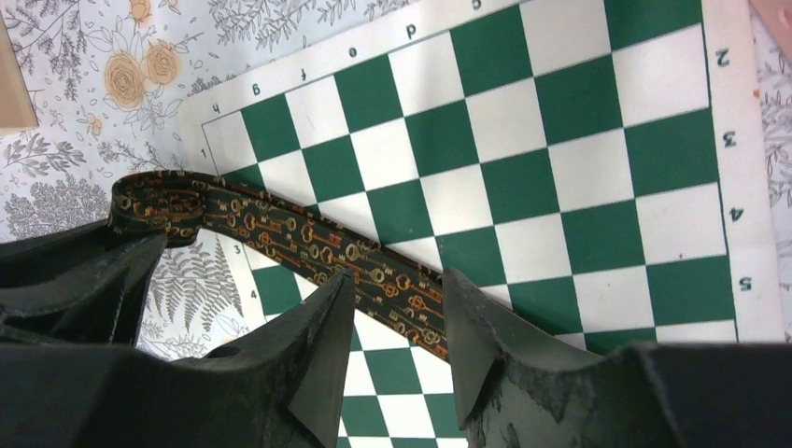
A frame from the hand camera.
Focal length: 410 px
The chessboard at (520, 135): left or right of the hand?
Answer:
Right
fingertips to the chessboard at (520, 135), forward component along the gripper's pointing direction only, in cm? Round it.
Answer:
10 centimetres
